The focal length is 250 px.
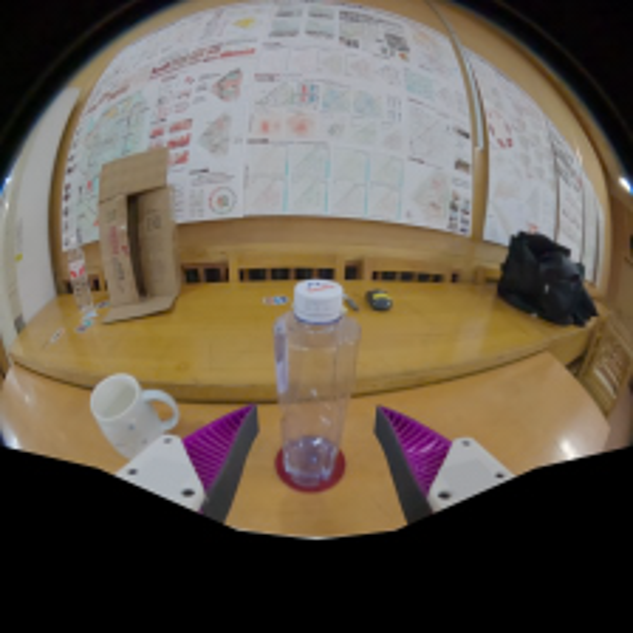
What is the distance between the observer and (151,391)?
24.1 centimetres

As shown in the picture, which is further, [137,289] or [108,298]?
[108,298]

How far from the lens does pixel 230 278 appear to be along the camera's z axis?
2.344 feet

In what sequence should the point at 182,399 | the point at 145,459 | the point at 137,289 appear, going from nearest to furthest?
the point at 145,459 → the point at 182,399 → the point at 137,289

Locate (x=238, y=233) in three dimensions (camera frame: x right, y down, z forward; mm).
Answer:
(-238, -252, 700)

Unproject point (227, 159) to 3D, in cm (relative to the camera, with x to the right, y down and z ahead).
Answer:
(-26.0, -45.5, 58.0)

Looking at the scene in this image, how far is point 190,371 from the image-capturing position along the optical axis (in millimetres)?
345

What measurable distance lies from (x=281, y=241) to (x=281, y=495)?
2.215 ft

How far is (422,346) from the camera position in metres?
0.446

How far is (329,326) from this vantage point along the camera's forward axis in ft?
0.517

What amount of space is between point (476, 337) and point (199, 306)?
0.662 meters

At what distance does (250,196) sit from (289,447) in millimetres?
664

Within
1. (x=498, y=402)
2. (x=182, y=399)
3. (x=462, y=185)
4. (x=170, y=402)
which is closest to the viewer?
(x=170, y=402)

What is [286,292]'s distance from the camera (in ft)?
2.176

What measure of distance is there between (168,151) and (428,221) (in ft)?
2.741

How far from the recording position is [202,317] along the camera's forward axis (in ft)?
1.652

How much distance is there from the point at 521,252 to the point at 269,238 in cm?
85.2

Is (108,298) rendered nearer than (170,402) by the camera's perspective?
No

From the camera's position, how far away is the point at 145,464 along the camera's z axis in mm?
67

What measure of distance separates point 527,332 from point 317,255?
2.282 feet

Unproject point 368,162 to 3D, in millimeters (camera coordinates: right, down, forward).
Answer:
(161, -476, 649)

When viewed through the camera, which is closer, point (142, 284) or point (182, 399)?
point (182, 399)

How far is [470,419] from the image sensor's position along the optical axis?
32.9cm
